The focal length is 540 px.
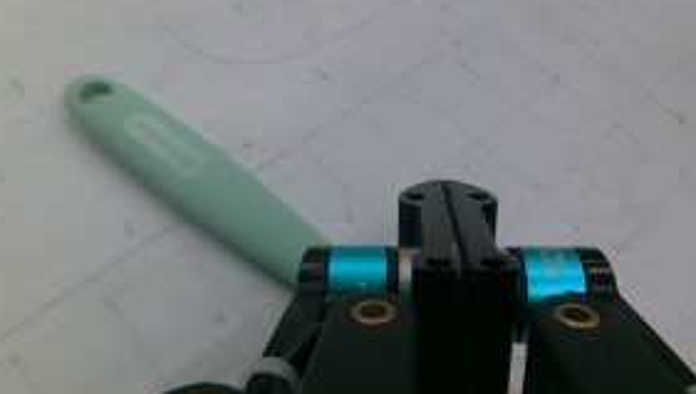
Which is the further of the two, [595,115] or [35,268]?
[595,115]

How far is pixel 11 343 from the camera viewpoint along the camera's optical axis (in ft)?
0.39

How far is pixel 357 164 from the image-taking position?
0.15 metres

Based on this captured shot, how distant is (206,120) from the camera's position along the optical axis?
0.498 ft

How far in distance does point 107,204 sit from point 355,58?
0.08 m

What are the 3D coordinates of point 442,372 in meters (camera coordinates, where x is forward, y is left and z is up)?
(0.077, -0.014, -0.025)

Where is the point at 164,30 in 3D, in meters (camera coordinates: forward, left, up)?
(0.169, 0.055, 0.051)

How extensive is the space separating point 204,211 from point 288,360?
0.07 m

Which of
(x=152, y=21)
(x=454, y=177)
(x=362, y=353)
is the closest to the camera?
(x=362, y=353)

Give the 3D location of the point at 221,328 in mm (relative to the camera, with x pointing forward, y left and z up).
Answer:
(121, 28, -29)

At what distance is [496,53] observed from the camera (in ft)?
0.57

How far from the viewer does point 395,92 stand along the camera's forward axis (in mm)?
161

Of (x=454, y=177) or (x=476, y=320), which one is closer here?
(x=476, y=320)

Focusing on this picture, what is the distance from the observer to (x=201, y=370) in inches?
4.56

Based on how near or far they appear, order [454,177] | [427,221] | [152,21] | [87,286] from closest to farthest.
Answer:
[427,221] < [87,286] < [454,177] < [152,21]

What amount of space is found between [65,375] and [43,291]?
0.068 ft

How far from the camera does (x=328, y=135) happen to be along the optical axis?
5.96 inches

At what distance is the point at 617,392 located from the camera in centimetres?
5.2

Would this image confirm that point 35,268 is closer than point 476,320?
No

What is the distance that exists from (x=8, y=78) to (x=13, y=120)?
1.6 centimetres

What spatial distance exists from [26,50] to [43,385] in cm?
9.8

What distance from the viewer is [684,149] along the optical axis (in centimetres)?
15.6
